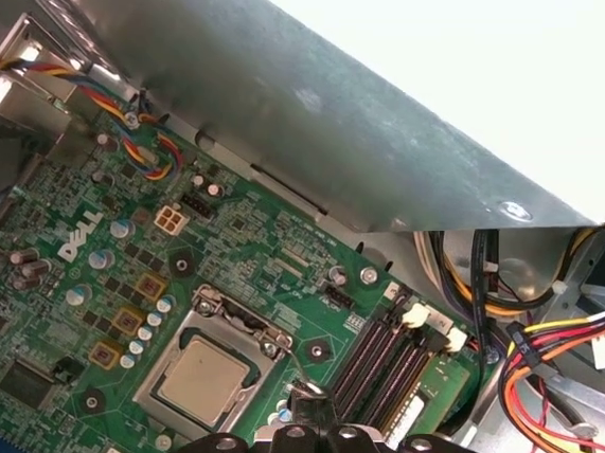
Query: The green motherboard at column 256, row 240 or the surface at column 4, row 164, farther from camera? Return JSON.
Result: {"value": "green motherboard at column 256, row 240"}
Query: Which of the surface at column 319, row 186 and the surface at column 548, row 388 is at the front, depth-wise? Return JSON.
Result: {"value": "surface at column 319, row 186"}
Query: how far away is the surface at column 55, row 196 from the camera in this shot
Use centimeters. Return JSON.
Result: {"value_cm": 18.9}
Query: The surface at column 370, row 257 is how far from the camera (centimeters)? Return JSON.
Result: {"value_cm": 21.4}
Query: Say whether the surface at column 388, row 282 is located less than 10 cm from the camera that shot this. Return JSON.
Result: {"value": false}
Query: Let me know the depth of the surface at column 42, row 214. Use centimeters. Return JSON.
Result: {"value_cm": 18.8}
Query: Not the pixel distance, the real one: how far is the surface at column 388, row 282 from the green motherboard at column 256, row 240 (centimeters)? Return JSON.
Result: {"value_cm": 6.7}
